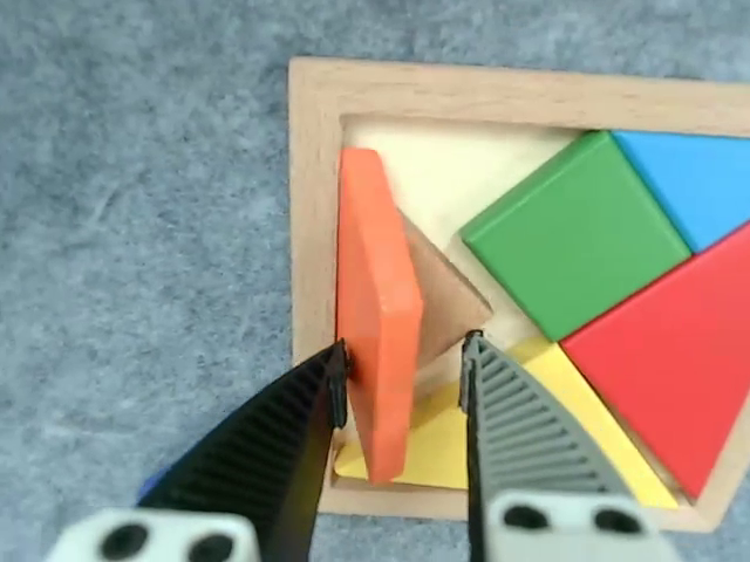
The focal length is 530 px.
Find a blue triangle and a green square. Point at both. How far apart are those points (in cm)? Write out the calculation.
Blue triangle: at (696, 175), depth ≈ 10.8 cm
Green square: at (579, 237), depth ≈ 11.3 cm
Offset in the image plane ≈ 2.5 cm
Depth offset = 11.3 - 10.8 = 0.5 cm
Distance = √(offset in the image plane² + depth offset²) = √(2.5² + 0.5²) = 2.5 cm
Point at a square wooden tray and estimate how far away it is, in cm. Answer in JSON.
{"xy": [332, 90], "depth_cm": 10.3}
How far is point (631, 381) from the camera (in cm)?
12.9
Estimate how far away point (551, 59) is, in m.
0.107
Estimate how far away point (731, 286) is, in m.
0.118
